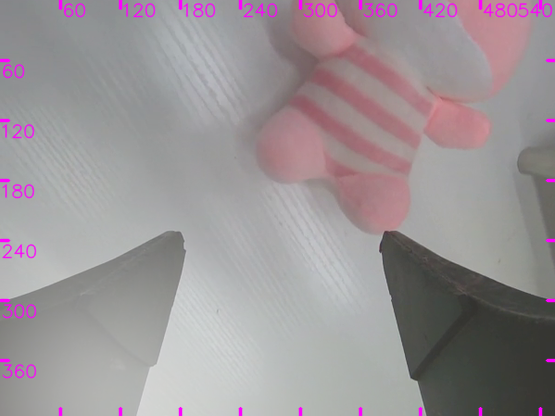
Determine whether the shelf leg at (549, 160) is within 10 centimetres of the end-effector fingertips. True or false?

False

